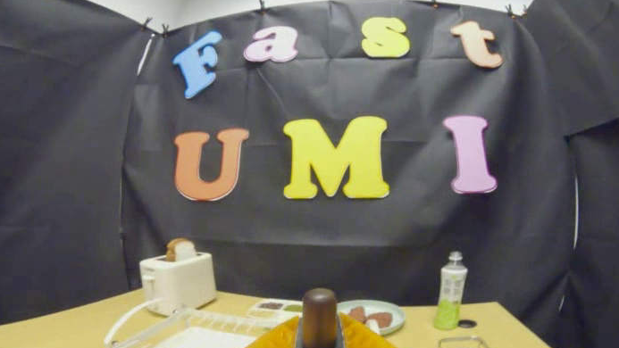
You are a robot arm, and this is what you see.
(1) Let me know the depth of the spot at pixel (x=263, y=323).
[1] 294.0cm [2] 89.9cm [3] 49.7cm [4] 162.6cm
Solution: [3] 49.7cm
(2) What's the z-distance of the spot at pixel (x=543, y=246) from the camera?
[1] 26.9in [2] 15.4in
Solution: [1] 26.9in
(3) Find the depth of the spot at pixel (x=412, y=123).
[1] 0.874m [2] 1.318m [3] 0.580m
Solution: [1] 0.874m
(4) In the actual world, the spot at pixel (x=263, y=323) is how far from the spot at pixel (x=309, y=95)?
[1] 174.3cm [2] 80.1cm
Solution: [2] 80.1cm
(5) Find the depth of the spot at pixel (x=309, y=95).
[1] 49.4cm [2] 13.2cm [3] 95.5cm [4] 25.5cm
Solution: [3] 95.5cm
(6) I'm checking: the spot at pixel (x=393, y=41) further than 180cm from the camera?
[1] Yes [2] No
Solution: [2] No
